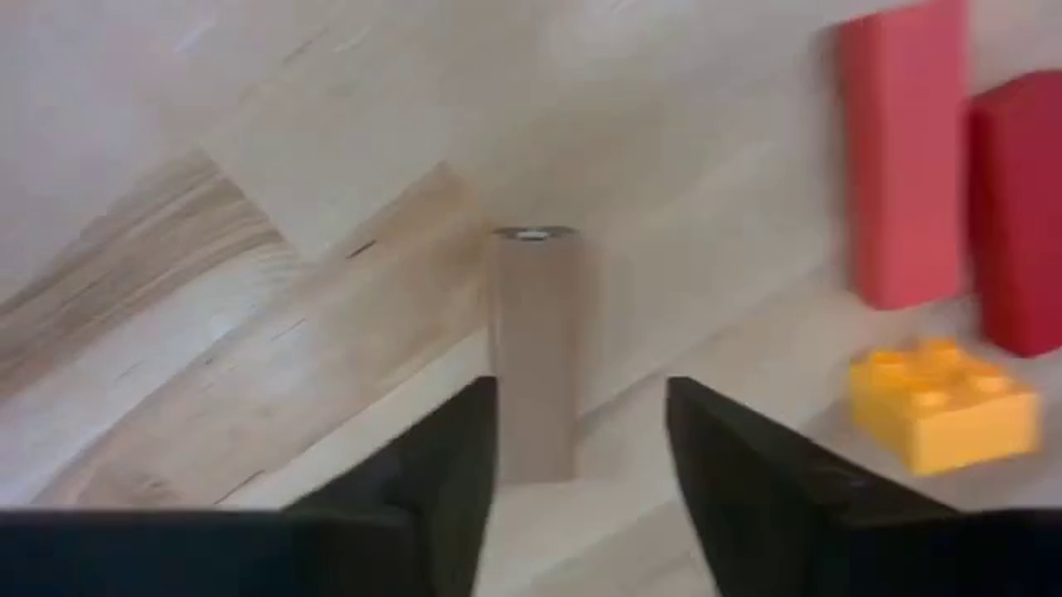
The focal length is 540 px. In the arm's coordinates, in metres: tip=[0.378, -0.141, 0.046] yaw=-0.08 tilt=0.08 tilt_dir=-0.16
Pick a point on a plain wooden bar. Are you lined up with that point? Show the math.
Plain wooden bar: pixel (536, 251)
Going straight down, the gripper lands at: (562, 326)
Offset right in the image ≈ -0.007 m
Offset up in the image ≈ 0.021 m
Image right, in the arm's axes = (cos(yaw), sin(yaw)) = (cos(-0.08), sin(-0.08)) = (0.997, -0.080)
Image up, in the arm's axes = (-sin(yaw), cos(yaw)) = (0.080, 0.997)
Move = offset right × image right + offset up × image up = -0.007 × (0.997, -0.080) + 0.021 × (0.080, 0.997) = (-0.005, 0.021) m
Target = tip + move = (0.378, -0.141) + (-0.005, 0.021) = (0.373, -0.120) m
Length of the move = √((-0.005)² + 0.021²) = 0.022 m
Lined up (within 0.02 m)? 0.022 ≥ 0.02, so no
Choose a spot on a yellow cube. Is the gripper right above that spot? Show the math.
Yellow cube: pixel (941, 407)
Going straight down, the gripper lands at: (562, 326)
Offset right in the image ≈ 0.098 m
Offset up in the image ≈ -0.019 m
Image right, in the arm's axes = (cos(yaw), sin(yaw)) = (cos(-0.08), sin(-0.08)) = (0.997, -0.080)
Image up, in the arm's axes = (-sin(yaw), cos(yaw)) = (0.080, 0.997)
Move = offset right × image right + offset up × image up = 0.098 × (0.997, -0.080) + (-0.019) × (0.080, 0.997) = (0.096, -0.027) m
Target = tip + move = (0.378, -0.141) + (0.096, -0.027) = (0.474, -0.168) m
Length of the move = √(0.096² + (-0.027)²) = 0.100 m
Lined up (within 0.02 m)? 0.100 ≥ 0.02, so no
